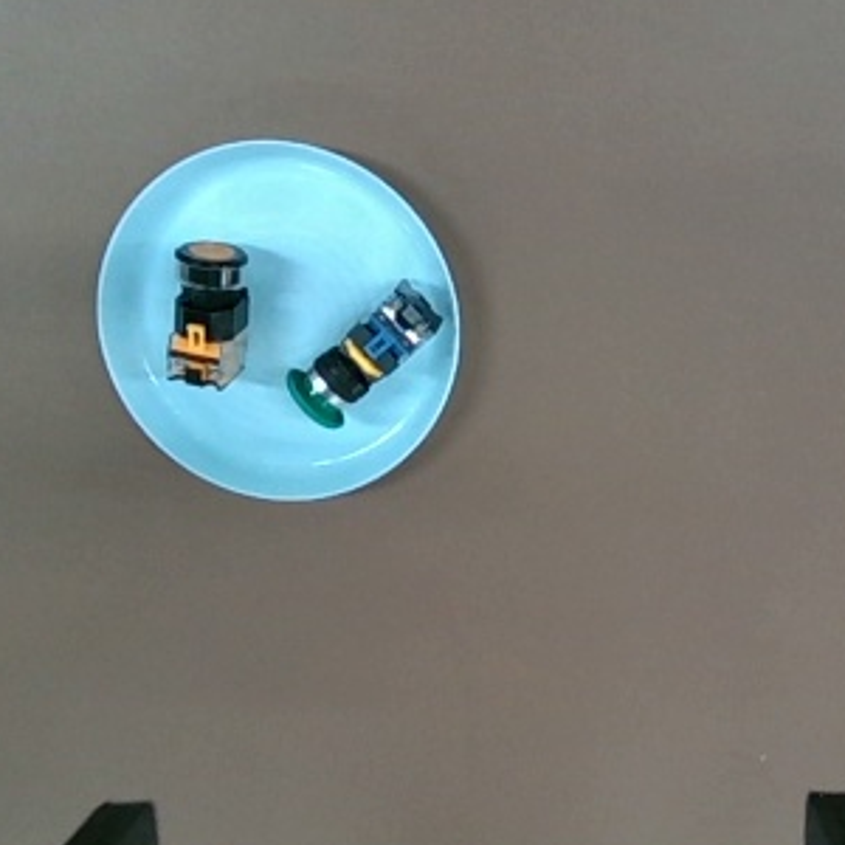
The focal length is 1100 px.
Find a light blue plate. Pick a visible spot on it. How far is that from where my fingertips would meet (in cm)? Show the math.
Where the fingertips would meet: pixel (489, 816), depth ~ 16.4 cm
Light blue plate: pixel (328, 235), depth ~ 55.1 cm
Forward = object depth - fingertip depth = 55.1 - 16.4 = 38.7 cm
Right of the fingertips ~ -10.6 cm
Down from the fingertips ~ -14.7 cm
Distance = sqrt(forward**2 + right**2 + down**2) = sqrt(38.7**2 + (-10.6)**2 + (-14.7)**2) = 42.7 cm
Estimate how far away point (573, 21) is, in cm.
52.1
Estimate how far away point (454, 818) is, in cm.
64.4
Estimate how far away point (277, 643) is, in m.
0.618
